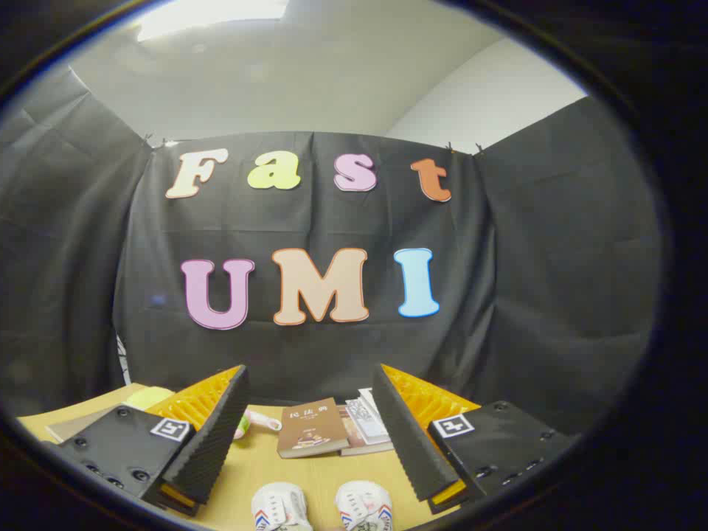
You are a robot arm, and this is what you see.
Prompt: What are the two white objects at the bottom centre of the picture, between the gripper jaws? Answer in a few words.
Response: A pair of shoes

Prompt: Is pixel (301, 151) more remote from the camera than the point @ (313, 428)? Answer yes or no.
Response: Yes

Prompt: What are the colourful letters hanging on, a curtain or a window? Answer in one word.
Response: Curtain

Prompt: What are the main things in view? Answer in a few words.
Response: Gripper jaws, table, books, shoes, curtain, letters

